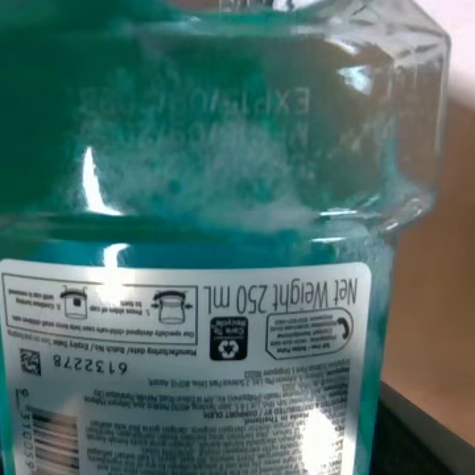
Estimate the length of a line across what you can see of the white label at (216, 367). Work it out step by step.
True size ≈ 5.3 cm
Edge pixels: (5, 367), (362, 367)
Size in pixels = 362 − 5 = 357 px
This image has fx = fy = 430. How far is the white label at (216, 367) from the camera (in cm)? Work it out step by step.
Depth = focal length × true size / size in pixels = 430 × 5.3 / 357 = 6.4 cm
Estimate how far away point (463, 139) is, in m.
0.574
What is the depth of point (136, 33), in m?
0.053
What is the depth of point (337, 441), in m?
0.065
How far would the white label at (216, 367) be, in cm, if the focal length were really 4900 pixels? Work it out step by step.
Depth = focal length × true size / size in pixels = 4900 × 5.3 / 357 = 72.7 cm
